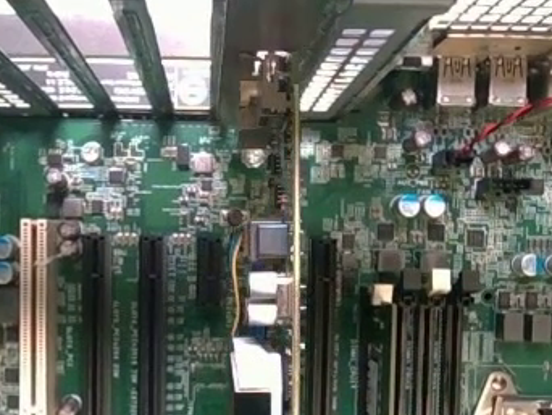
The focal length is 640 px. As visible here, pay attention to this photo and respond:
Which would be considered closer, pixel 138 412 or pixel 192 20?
pixel 192 20

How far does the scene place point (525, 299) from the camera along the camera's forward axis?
0.794 feet

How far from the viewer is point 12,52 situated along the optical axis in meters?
0.160

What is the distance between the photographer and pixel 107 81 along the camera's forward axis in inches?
7.48

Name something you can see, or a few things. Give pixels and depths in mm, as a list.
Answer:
- motherboard (472, 207): 244 mm

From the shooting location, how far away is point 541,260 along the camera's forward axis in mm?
235

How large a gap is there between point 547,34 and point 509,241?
7.3 centimetres

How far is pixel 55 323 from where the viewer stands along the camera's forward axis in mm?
222

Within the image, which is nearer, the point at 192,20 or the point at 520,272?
the point at 192,20

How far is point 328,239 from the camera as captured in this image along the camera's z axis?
230 millimetres

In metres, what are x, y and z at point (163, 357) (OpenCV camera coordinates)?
(-0.041, 0.054, 0.224)

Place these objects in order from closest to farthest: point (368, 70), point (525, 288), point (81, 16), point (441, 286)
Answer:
point (81, 16) → point (368, 70) → point (441, 286) → point (525, 288)

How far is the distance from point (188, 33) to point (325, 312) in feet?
0.384

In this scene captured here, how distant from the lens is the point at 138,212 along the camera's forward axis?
0.230m

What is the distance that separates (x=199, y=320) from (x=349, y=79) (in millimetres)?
101

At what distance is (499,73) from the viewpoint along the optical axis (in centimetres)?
23.0

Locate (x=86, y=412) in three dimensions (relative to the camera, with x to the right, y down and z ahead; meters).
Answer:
(-0.069, 0.075, 0.221)

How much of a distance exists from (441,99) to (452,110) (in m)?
0.012
